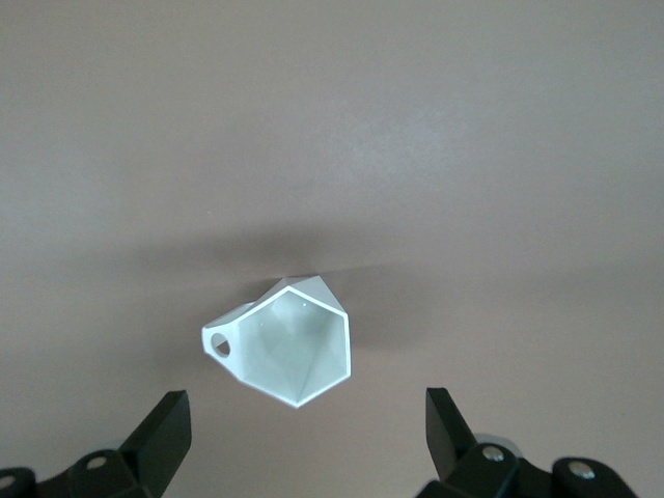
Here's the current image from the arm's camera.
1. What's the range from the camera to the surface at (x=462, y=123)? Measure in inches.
13.9 in.
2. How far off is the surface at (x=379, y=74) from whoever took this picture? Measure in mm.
346 mm.
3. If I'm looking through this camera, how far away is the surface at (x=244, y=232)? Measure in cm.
37.0 cm.
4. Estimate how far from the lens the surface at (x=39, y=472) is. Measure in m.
0.411 m.
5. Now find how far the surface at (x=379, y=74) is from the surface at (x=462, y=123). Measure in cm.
8.5 cm.
